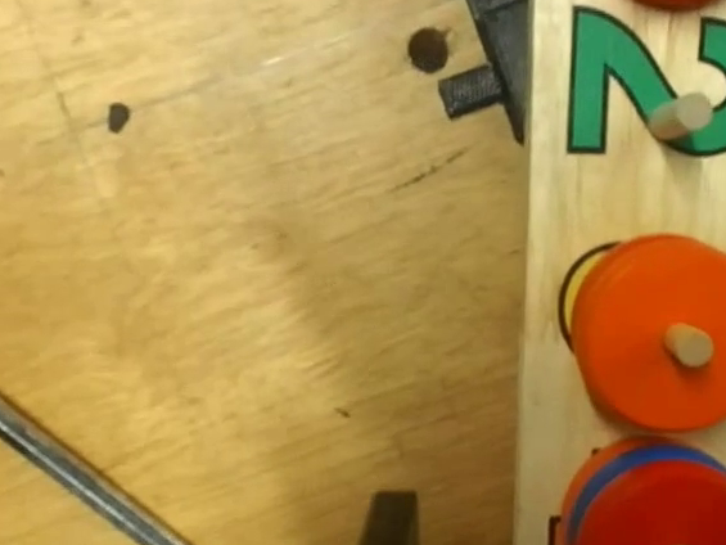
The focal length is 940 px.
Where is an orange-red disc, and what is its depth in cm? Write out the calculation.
Location: (666, 283)
Opposite edges: (671, 235), (671, 431)
Apparent size = 431 - 235 = 196 px
Actual size ~ 3.7 cm
Distance from the camera = focal length * actual size / apparent size = 940 * 3.7 / 196 = 17.7 cm
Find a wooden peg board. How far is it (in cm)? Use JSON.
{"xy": [631, 189], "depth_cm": 19.2}
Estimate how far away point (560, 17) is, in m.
0.183
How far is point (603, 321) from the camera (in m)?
0.176
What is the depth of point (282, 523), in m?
0.219
